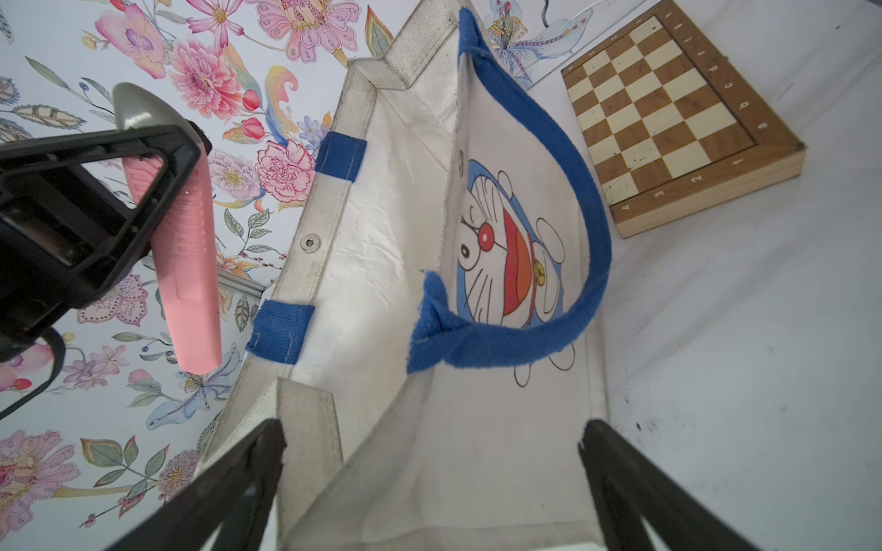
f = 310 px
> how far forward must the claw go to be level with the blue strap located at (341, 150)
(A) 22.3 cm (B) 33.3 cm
(A)
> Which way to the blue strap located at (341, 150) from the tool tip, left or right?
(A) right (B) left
(B)
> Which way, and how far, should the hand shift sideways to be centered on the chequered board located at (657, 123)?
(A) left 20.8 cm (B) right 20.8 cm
(B)
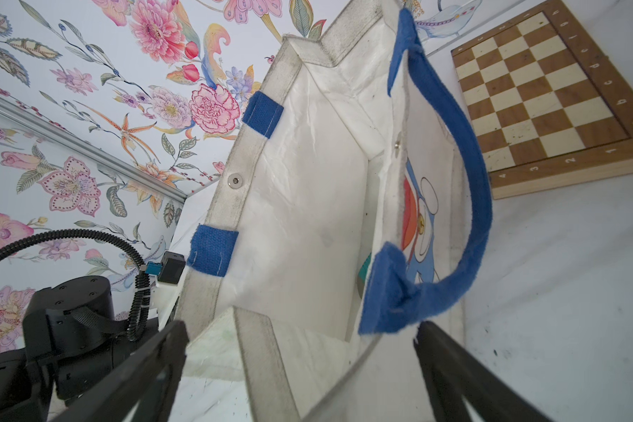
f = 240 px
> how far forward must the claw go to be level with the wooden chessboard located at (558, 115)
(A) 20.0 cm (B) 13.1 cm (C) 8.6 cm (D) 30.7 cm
(A)
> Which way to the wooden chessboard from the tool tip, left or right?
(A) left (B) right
(B)
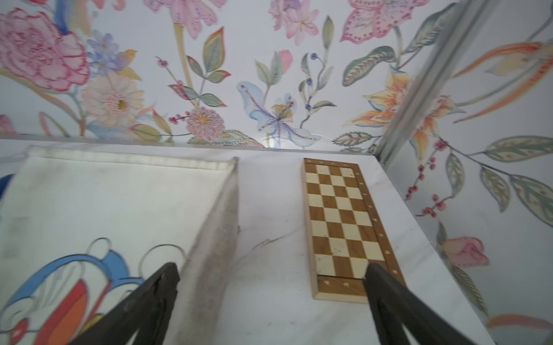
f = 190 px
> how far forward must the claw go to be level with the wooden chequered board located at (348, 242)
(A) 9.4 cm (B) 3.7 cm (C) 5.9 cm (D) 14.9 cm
(D)
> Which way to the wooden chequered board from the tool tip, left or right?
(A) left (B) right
(B)
